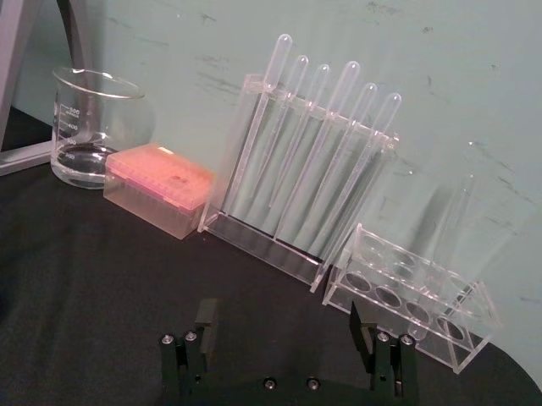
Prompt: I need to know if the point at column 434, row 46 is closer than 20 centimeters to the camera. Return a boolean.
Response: false

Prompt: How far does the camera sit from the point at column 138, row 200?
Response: roughly 37.2 centimeters

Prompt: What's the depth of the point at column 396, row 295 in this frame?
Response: roughly 37.6 centimeters

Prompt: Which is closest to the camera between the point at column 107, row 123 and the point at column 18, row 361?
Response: the point at column 18, row 361

